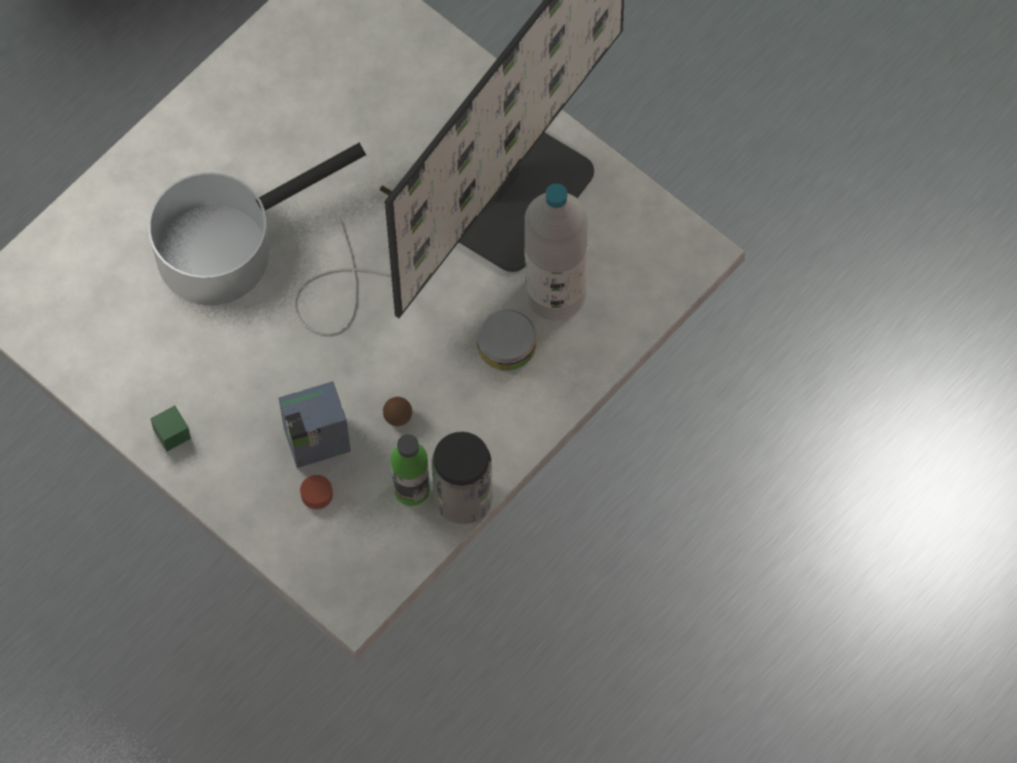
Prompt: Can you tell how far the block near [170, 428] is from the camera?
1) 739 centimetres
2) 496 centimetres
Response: 2

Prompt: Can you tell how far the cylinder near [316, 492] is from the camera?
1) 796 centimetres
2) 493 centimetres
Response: 2

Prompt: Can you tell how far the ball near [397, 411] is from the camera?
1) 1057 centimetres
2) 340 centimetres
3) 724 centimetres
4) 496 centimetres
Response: 4

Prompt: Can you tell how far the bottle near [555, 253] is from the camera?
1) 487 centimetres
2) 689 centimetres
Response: 1

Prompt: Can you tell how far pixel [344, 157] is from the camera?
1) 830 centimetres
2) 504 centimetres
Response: 2

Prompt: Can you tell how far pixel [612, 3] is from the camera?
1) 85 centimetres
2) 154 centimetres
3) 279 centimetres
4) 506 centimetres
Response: 4

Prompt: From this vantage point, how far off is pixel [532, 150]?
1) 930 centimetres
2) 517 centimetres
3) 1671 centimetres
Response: 2

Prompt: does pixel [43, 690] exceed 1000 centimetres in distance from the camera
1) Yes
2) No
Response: 2

